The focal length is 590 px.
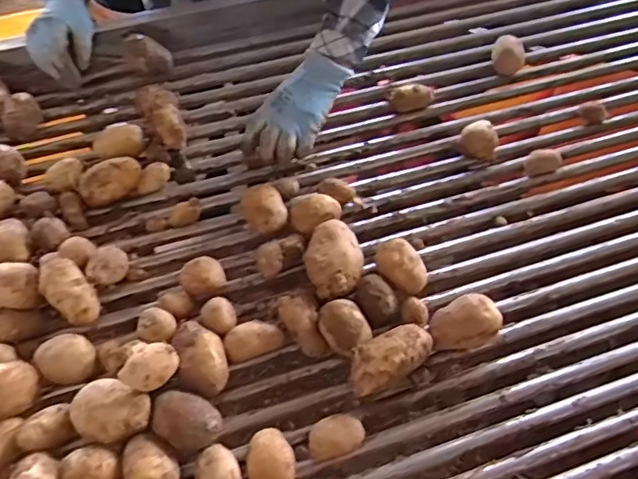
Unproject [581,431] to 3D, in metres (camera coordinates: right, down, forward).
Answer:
(0.290, 0.212, 0.643)

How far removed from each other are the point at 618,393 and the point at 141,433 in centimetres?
52.4

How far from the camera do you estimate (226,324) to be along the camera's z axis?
0.681 meters

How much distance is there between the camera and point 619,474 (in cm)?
61.5

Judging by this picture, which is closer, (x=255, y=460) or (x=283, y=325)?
(x=255, y=460)

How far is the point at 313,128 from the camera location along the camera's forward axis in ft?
2.563

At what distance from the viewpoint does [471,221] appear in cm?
80.2

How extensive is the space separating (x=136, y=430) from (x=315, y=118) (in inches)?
17.11

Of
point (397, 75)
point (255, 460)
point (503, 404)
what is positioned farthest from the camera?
point (397, 75)

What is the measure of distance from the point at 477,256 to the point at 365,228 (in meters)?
0.154

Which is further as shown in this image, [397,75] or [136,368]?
[397,75]

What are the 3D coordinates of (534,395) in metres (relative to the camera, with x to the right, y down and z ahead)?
(0.245, 0.177, 0.662)

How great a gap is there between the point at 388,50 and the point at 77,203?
59.8cm

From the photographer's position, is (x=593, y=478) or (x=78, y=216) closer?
(x=593, y=478)

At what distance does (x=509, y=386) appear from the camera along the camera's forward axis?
668 mm

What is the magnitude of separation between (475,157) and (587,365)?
330mm

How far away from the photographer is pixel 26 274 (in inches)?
27.25

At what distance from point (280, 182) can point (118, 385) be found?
0.337m

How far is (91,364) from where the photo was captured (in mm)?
657

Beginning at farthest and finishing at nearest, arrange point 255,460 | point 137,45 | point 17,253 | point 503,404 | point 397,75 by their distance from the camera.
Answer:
point 397,75
point 137,45
point 17,253
point 503,404
point 255,460

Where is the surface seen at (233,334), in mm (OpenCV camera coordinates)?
(-95, 105, 666)

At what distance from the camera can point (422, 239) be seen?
2.577ft

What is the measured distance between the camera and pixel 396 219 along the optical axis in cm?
80.8
